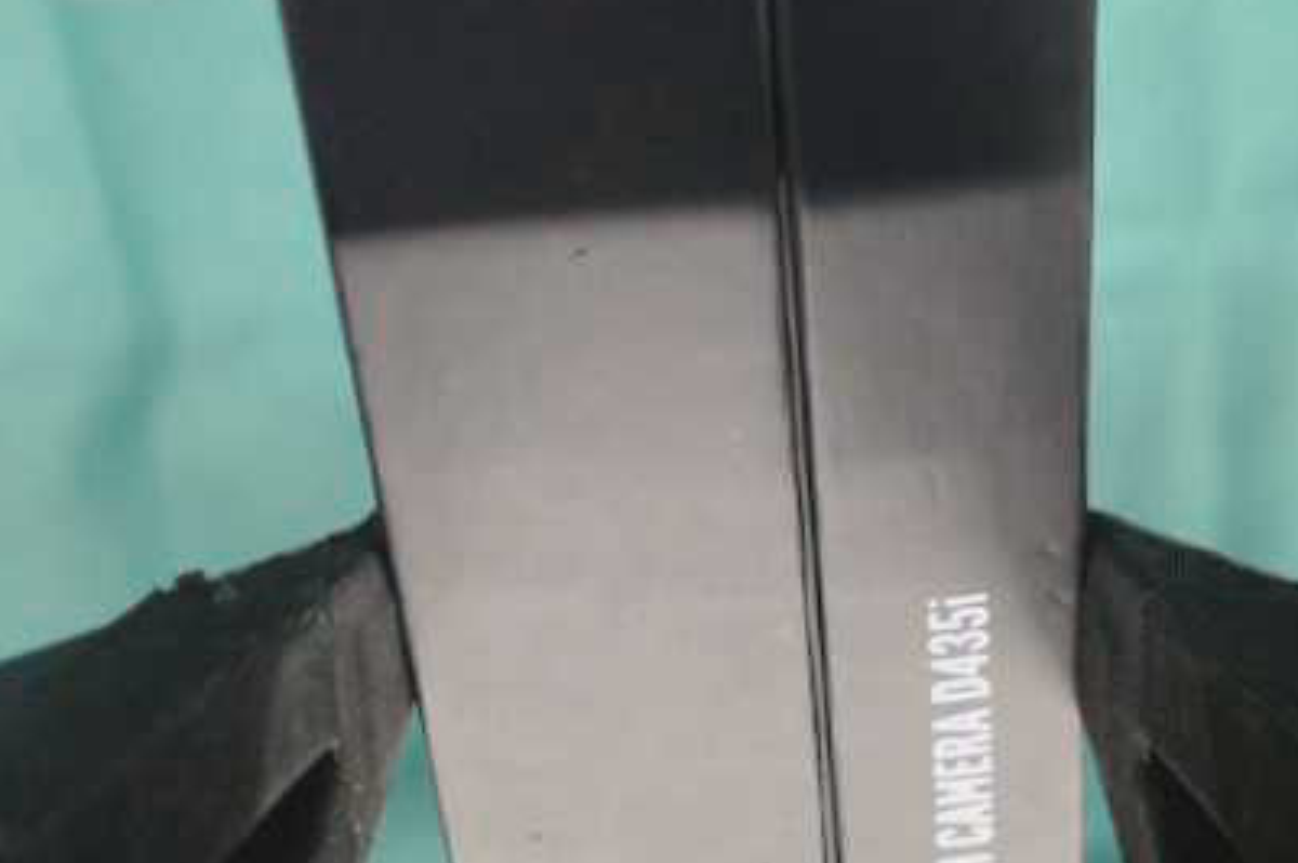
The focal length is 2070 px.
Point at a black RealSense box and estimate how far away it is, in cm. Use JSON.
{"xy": [689, 21], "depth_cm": 12.9}
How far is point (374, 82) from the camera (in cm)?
13.0
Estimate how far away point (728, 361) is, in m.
0.143
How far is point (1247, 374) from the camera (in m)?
0.508
